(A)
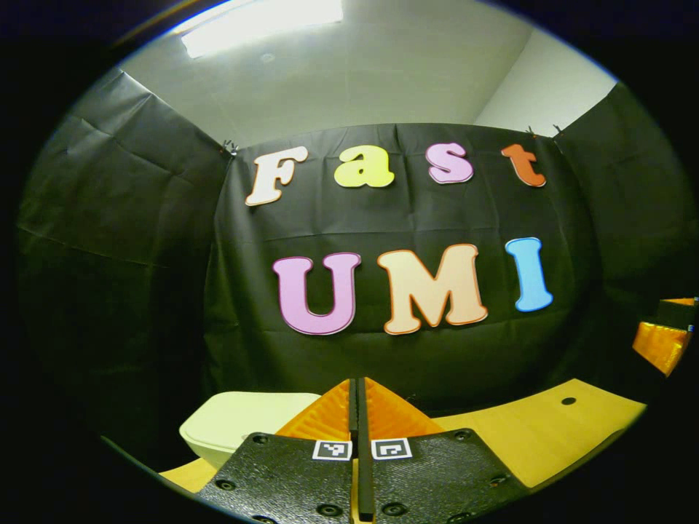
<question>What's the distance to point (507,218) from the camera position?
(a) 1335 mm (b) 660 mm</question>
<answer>b</answer>
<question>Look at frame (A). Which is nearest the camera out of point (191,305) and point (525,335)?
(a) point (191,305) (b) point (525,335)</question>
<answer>b</answer>
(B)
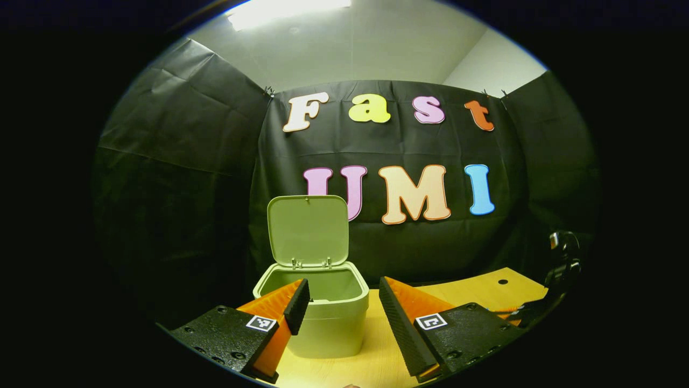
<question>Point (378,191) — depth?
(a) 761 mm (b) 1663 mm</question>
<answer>a</answer>
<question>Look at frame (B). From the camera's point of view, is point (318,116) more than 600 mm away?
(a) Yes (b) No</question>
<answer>a</answer>
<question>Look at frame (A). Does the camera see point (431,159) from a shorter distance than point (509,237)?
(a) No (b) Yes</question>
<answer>a</answer>
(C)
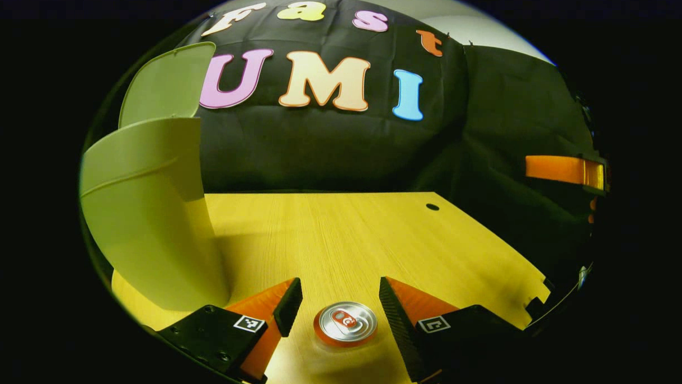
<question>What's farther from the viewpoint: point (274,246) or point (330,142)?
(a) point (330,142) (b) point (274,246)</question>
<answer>a</answer>
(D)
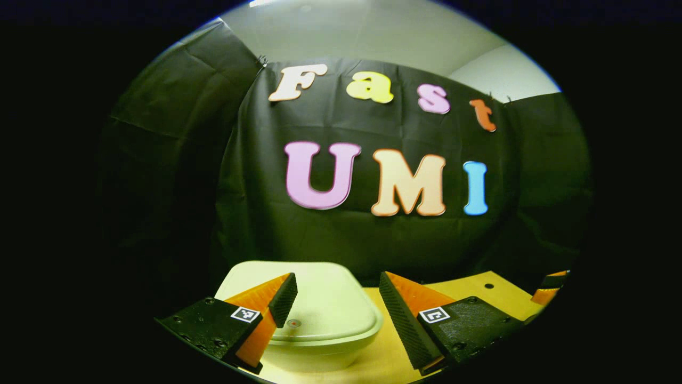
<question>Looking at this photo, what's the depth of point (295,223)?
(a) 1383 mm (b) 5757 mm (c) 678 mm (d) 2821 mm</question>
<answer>c</answer>
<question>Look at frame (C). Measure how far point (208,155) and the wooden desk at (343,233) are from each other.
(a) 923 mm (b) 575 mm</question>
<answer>b</answer>
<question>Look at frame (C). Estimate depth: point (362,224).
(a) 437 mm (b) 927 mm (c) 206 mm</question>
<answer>a</answer>
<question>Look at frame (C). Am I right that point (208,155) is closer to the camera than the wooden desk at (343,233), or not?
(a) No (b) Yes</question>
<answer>a</answer>
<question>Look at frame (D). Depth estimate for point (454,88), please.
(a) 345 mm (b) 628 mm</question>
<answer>b</answer>
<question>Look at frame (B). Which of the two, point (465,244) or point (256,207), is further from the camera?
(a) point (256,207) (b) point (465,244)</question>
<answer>a</answer>
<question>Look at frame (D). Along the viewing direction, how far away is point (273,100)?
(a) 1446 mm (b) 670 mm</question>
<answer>b</answer>
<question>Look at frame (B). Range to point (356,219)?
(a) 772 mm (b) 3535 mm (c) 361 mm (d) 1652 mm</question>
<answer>a</answer>
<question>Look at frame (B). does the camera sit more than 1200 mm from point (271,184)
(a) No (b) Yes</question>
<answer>a</answer>
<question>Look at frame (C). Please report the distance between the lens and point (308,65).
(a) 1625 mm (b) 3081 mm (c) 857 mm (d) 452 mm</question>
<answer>d</answer>
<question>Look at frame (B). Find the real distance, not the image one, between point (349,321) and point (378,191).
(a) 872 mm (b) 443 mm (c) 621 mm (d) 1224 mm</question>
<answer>c</answer>
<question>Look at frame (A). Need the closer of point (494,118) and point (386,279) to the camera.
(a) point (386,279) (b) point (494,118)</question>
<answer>a</answer>
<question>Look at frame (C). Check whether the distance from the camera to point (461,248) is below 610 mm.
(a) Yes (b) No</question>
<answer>a</answer>
